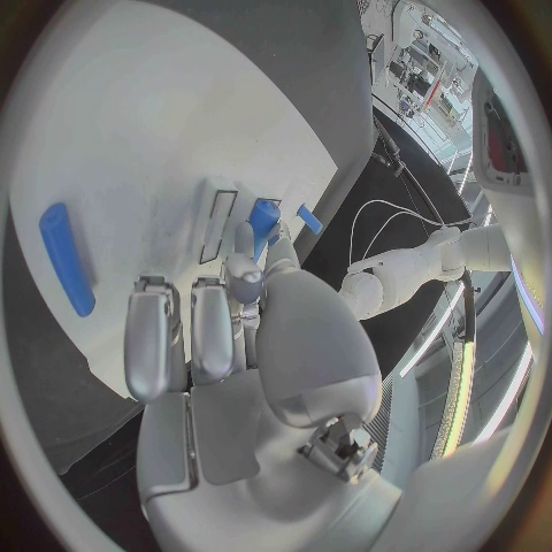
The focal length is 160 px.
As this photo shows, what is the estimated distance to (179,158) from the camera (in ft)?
0.22

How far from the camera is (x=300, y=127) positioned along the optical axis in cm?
11.9

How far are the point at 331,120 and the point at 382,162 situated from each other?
588 mm

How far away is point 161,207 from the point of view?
7.5 centimetres

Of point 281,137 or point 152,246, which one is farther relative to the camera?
point 281,137

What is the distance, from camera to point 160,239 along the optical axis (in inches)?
3.42

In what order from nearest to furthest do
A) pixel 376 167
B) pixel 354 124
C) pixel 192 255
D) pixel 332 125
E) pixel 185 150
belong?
pixel 185 150, pixel 192 255, pixel 332 125, pixel 354 124, pixel 376 167

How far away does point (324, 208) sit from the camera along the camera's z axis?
15.08 inches

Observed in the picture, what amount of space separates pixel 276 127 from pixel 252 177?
3.9 cm

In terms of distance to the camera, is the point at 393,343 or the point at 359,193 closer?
the point at 359,193

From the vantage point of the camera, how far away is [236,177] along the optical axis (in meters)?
0.11

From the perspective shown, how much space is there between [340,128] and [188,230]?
0.748 feet

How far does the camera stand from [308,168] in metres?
0.18

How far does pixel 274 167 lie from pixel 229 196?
56 millimetres

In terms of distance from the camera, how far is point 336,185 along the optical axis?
0.33 m

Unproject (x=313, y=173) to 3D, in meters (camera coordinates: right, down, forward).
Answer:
(0.061, -0.116, 0.197)

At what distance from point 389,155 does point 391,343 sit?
35.19 inches

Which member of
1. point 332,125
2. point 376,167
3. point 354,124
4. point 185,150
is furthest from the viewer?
point 376,167

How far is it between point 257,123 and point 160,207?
0.08 m

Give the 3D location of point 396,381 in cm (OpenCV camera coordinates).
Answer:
(172.0, 115.8, 151.8)

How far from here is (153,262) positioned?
0.303 ft

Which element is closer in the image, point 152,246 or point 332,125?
point 152,246

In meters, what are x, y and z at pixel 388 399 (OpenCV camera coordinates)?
(1.381, 1.166, 1.284)
